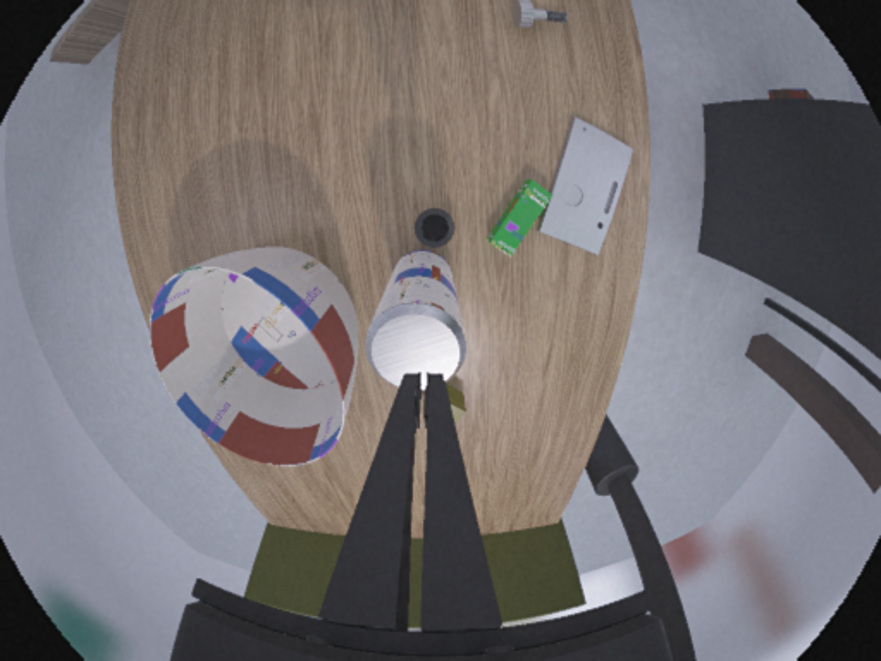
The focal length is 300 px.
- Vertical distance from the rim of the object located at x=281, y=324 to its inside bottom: 4.1 inches
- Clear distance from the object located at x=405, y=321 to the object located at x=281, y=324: 1.3 inches
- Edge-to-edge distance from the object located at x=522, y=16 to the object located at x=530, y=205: 5.8 inches
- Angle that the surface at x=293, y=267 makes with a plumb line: 6 degrees
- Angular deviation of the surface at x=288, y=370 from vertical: 90 degrees
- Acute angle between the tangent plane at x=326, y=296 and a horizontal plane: 84 degrees
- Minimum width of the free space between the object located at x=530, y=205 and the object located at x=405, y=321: 1.6 inches
